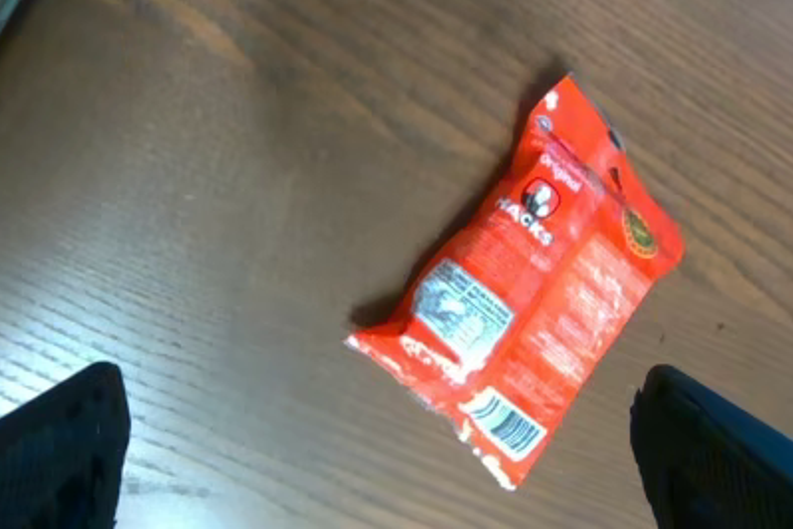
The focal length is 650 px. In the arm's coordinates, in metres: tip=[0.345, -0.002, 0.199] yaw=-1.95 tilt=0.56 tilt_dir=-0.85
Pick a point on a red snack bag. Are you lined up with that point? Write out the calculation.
Red snack bag: at (497, 337)
Spot straight below the gripper: (249, 261)
Offset right in the picture ≈ 0.107 m
Offset up in the picture ≈ -0.032 m
Picture right, in the arm's axes = (cos(yaw), sin(yaw)) = (cos(-1.95), sin(-1.95)) = (-0.370, -0.929)
Picture up, in the arm's axes = (-sin(yaw), cos(yaw)) = (0.929, -0.370)
Move = offset right · picture right + offset up · picture up = 0.107 · (-0.370, -0.929) + (-0.032) · (0.929, -0.370) = (-0.069, -0.088) m
New position = tip + move = (0.345, -0.002) + (-0.069, -0.088) = (0.276, -0.090) m
Length of the move = √((-0.069)² + (-0.088)²) = 0.112 m
Lined up (within 0.02 m)? 0.112 ≥ 0.02, so no
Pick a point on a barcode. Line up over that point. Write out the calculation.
Barcode: at (501, 420)
Spot straight below the gripper: (249, 261)
Offset right in the picture ≈ 0.113 m
Offset up in the picture ≈ -0.072 m
Picture right, in the arm's axes = (cos(yaw), sin(yaw)) = (cos(-1.95), sin(-1.95)) = (-0.370, -0.929)
Picture up, in the arm's axes = (-sin(yaw), cos(yaw)) = (0.929, -0.370)
Move = offset right · picture right + offset up · picture up = 0.113 · (-0.370, -0.929) + (-0.072) · (0.929, -0.370) = (-0.109, -0.078) m
New position = tip + move = (0.345, -0.002) + (-0.109, -0.078) = (0.236, -0.080) m
Length of the move = √((-0.109)² + (-0.078)²) = 0.134 m
Lined up before the move (within 0.02 m)? 0.134 ≥ 0.02, so no
